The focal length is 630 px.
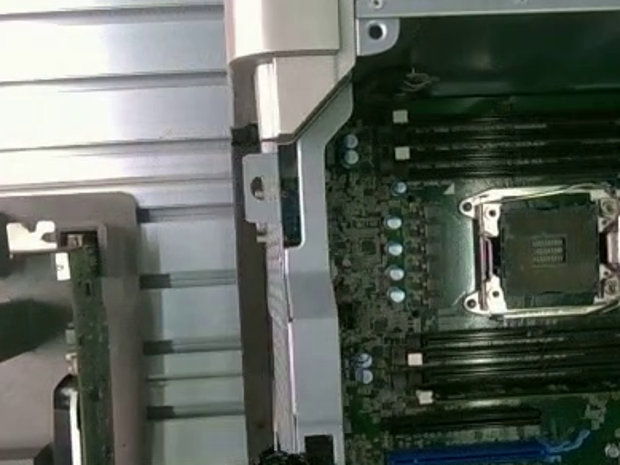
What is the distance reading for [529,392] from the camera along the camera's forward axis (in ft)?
1.21

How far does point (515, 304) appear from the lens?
1.218ft

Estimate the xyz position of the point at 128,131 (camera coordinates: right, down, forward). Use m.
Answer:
(-0.108, -0.060, 0.372)

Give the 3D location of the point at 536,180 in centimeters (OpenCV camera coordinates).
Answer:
(13.0, -2.9, 37.6)

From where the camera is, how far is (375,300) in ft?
1.19

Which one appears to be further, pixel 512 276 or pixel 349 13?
pixel 512 276

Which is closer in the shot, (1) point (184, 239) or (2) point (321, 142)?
(2) point (321, 142)

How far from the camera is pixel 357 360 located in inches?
14.07

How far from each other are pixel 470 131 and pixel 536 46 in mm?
95

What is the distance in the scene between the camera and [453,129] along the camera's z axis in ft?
1.22

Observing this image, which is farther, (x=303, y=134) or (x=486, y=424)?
(x=486, y=424)

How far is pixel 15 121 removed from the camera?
365 mm

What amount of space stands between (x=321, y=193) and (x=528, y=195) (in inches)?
7.49

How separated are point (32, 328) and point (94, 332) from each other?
0.215 ft

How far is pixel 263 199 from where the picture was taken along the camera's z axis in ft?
0.74

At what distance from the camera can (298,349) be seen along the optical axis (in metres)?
0.21

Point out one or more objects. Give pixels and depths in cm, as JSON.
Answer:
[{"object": "motherboard", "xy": [517, 373], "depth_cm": 36.8}, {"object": "gpu", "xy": [86, 373], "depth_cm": 29.4}]

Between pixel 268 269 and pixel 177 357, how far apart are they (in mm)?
92
